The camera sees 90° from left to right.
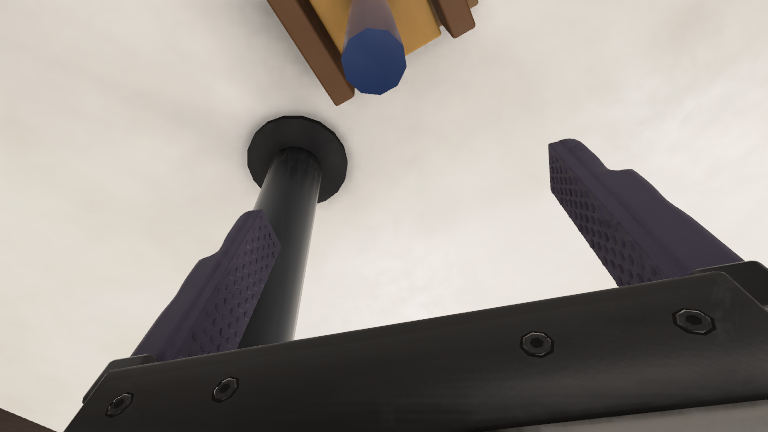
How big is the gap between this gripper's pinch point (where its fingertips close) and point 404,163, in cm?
25.6

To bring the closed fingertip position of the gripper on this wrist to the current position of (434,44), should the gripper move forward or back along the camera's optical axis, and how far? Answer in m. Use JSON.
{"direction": "forward", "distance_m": 0.183}

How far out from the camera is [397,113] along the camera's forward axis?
370 mm

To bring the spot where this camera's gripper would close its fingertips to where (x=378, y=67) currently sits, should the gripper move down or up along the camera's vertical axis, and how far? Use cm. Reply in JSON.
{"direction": "up", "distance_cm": 4.3}

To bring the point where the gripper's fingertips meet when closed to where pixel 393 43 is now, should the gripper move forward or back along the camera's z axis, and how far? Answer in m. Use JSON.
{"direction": "back", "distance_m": 0.027}

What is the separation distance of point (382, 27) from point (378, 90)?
0.020 meters

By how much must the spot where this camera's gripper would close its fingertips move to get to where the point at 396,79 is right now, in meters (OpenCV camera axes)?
(-0.003, -0.040, -0.020)

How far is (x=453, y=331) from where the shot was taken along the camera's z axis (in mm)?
62

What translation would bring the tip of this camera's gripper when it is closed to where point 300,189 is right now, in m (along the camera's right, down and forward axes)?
(-0.076, -0.015, 0.165)

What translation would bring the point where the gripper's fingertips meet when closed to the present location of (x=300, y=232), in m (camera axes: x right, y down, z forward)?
(-0.068, 0.019, 0.130)

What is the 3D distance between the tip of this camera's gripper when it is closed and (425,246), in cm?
32.6

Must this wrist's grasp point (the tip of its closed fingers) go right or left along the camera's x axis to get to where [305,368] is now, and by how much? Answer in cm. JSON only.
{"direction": "left", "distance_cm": 2.0}

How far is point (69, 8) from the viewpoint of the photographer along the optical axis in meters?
0.307

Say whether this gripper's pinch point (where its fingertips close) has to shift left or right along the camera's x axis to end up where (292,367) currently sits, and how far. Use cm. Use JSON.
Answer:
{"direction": "left", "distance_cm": 2.3}

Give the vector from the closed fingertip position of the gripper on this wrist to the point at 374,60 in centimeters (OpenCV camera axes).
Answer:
(-1.0, -4.5, -2.4)

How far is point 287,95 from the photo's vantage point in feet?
1.167

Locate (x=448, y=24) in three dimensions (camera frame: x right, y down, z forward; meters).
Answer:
(0.041, -0.121, 0.244)

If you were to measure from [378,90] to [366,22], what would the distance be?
22 millimetres

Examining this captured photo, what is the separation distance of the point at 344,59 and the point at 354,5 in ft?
0.218

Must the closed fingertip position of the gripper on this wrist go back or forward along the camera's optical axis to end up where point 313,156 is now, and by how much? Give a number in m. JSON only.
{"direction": "forward", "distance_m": 0.219}
